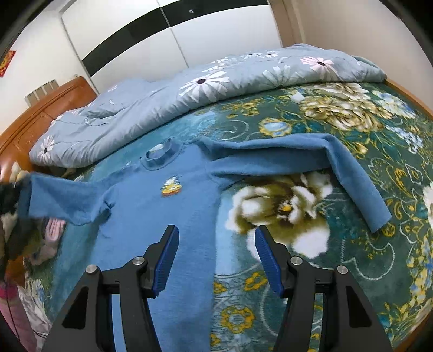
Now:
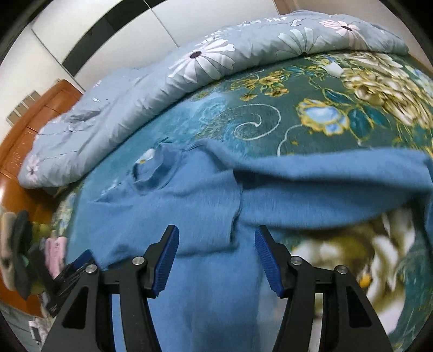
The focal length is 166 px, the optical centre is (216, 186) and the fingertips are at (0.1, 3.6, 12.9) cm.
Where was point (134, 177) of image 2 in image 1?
[147, 157]
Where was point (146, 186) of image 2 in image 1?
[156, 163]
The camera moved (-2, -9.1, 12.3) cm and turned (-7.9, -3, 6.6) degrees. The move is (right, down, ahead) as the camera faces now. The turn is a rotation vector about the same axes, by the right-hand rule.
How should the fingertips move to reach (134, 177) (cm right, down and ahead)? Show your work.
Same point in image 1: (147, 157)
Lens distortion: small
Corrected for the turn = (147, 157) rotated by (7.9, 3, -6.6) degrees = (151, 141)
Shift in y = 141 - 177 = -36 px
Pixels from centre = 141 - 186 = -45 px
Depth = (focal length * move down - pixels from centre * move ahead) / shift = (166 * (-9.1) - (-45) * 12.3) / (-36) = (-1510.6 - (-553.5)) / (-36) = -957.1 / (-36) = 26.6 cm
Right of the camera: about -14.4 cm
Down from the camera: about -1.6 cm
Offset = (right, down, depth) - fingertips = (-14.4, -1.6, 26.6) - (0.1, 3.6, 12.9) = (-14.5, -5.2, 13.7) cm
Is that point where the fingertips would close? no
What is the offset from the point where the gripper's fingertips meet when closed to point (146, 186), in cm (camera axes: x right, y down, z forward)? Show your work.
Same point in image 1: (156, 163)
Lens distortion: small
Corrected for the turn = (156, 163) rotated by (7.9, 3, -6.6) degrees = (161, 146)
Shift in y = 146 - 186 = -40 px
Pixels from centre = 146 - 186 = -40 px
Depth = (focal length * move down - pixels from centre * move ahead) / shift = (166 * (-9.1) - (-40) * 12.3) / (-40) = (-1510.6 - (-492)) / (-40) = -1018.6 / (-40) = 25.5 cm
Right of the camera: about -11.4 cm
Down from the camera: about 0.0 cm
Offset = (right, down, depth) - fingertips = (-11.4, 0.0, 25.5) - (0.1, 3.6, 12.9) = (-11.5, -3.6, 12.6) cm
Is that point where the fingertips would close? no
